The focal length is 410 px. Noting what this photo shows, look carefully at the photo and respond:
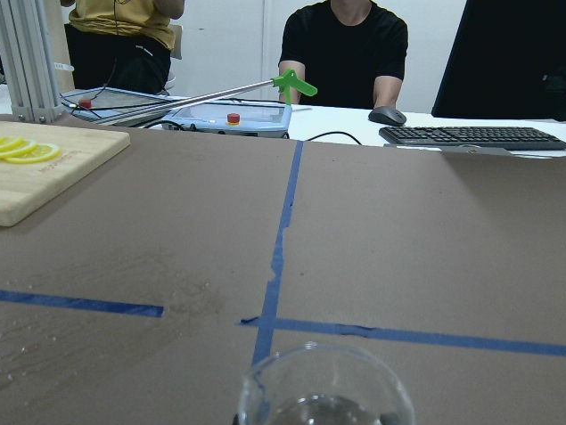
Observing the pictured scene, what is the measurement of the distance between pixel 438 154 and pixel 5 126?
0.60 metres

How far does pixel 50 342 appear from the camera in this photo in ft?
0.82

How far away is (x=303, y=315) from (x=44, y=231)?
242 millimetres

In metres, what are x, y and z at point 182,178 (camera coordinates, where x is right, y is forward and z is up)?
(-0.117, 0.478, 0.039)

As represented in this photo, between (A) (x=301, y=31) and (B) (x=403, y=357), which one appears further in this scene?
(A) (x=301, y=31)

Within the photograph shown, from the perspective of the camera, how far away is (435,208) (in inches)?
17.52

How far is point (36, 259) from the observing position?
32.2 centimetres

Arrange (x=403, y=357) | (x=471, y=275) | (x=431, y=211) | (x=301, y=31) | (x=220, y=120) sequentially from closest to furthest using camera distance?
(x=403, y=357), (x=471, y=275), (x=431, y=211), (x=220, y=120), (x=301, y=31)

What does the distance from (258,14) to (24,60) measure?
1.95 meters

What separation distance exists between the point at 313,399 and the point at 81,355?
0.14 m

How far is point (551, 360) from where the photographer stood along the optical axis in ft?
0.85

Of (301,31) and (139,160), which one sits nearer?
(139,160)

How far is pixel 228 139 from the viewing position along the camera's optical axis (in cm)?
61.5

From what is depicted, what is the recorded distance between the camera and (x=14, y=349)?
24.2 cm

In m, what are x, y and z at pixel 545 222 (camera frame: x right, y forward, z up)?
(0.274, 0.429, -0.010)

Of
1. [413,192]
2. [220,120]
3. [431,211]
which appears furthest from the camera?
[220,120]

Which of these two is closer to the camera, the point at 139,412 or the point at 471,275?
the point at 139,412

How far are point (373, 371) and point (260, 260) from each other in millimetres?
137

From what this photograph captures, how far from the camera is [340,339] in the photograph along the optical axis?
0.26m

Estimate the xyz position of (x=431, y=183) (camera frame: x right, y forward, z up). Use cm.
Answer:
(18.3, 50.6, 3.6)

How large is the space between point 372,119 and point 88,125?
76.8 centimetres

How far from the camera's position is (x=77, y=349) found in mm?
245

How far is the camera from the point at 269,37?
2.35m
